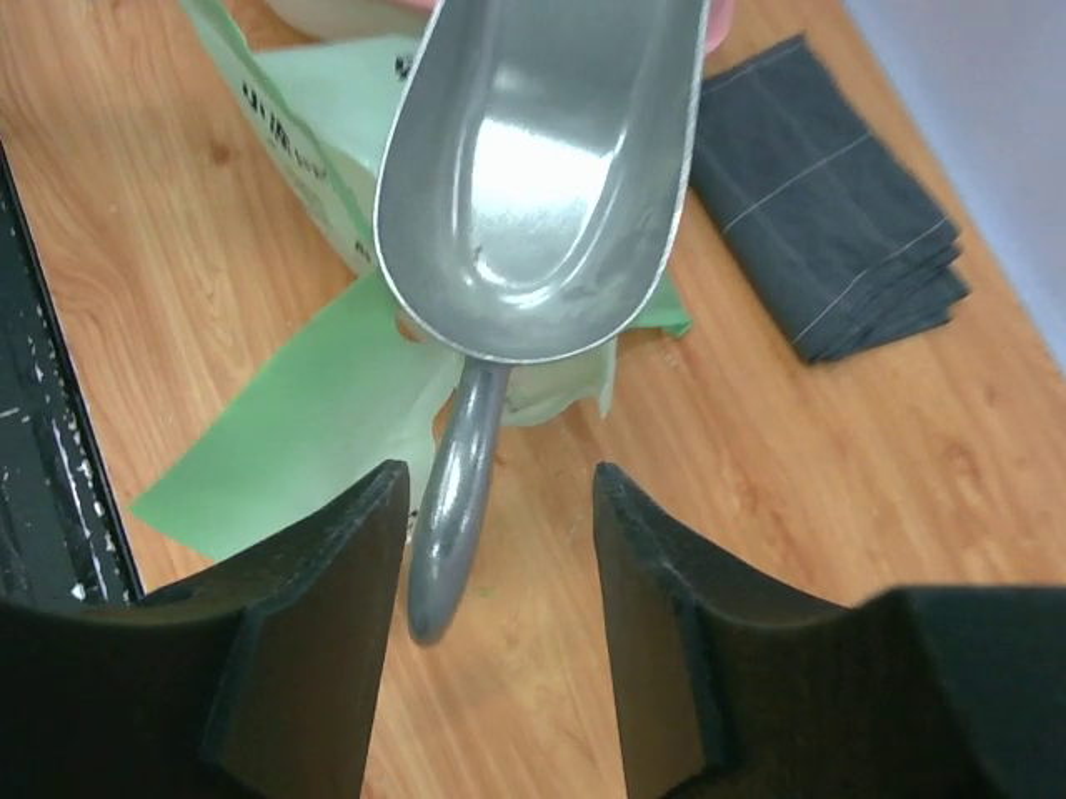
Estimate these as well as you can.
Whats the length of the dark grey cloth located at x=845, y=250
Roughly 257mm

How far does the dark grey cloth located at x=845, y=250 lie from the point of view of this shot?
Roughly 498mm

